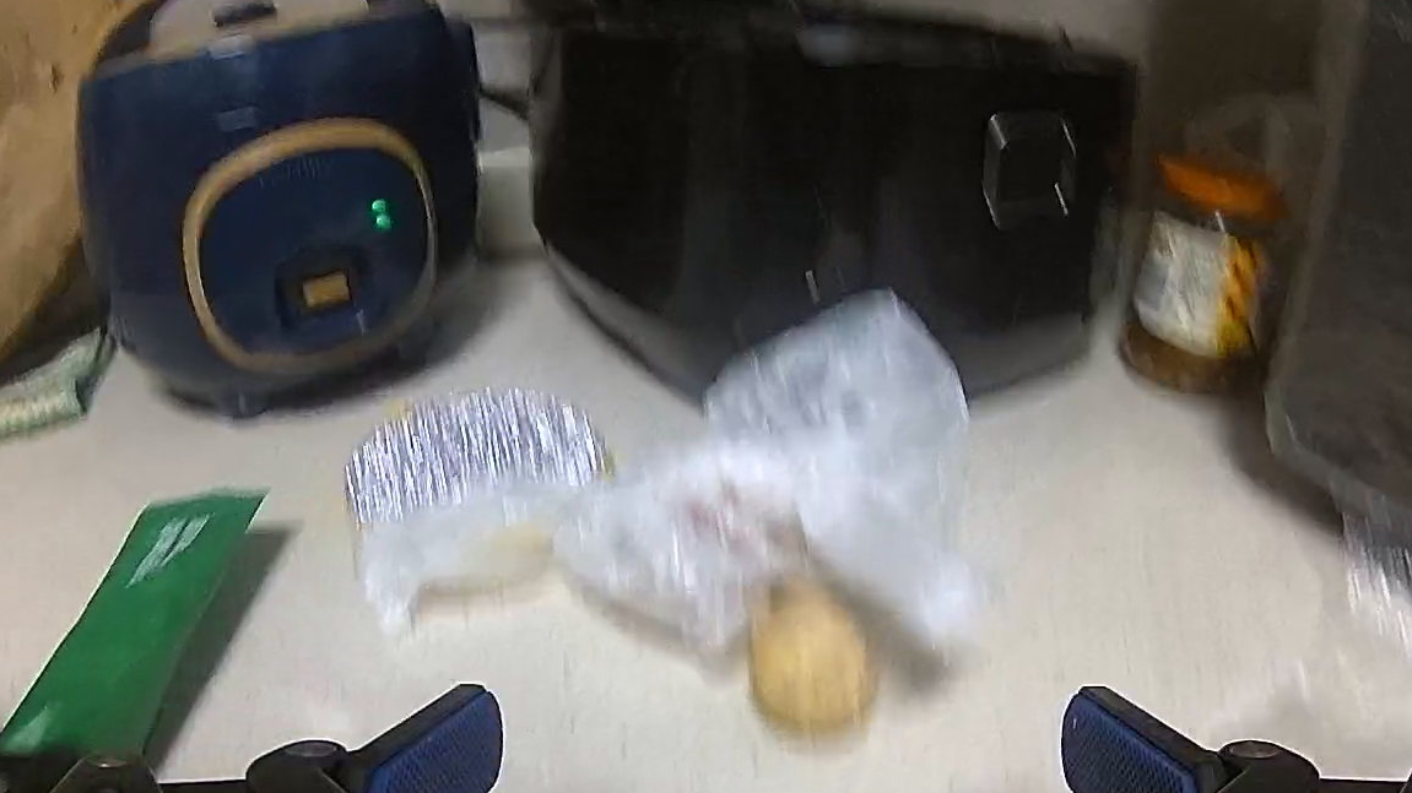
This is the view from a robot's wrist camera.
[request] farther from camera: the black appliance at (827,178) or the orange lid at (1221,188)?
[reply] I'd go with the orange lid.
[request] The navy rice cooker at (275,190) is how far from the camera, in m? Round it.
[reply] About 0.33 m.
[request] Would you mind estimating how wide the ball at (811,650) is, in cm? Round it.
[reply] The ball at (811,650): about 4 cm.
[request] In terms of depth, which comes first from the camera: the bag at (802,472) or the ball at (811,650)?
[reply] The ball is closer.
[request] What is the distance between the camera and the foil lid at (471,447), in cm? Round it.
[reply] The depth is 38 cm.
